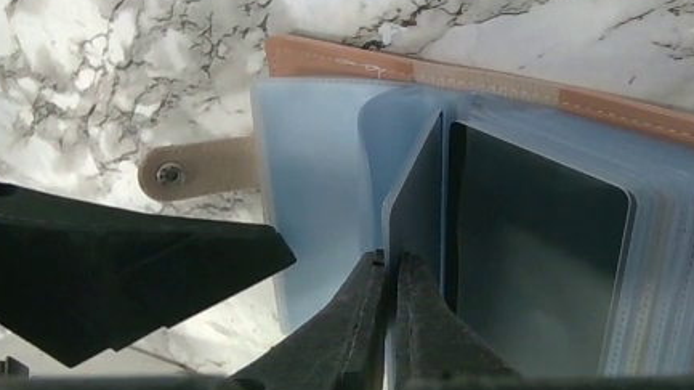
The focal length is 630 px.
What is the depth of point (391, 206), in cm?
13.7
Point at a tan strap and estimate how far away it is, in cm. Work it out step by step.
Location: (180, 172)
Edges: (194, 143), (201, 194)
Size in the image = √((201 - 194)² + (194 - 143)²) = 51 px
Physical size ≈ 1.9 cm
Depth = focal length · physical size / size in the image = 630 · 1.9 / 51 = 23.5 cm
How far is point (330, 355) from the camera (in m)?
0.086
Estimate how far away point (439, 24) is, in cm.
17.3
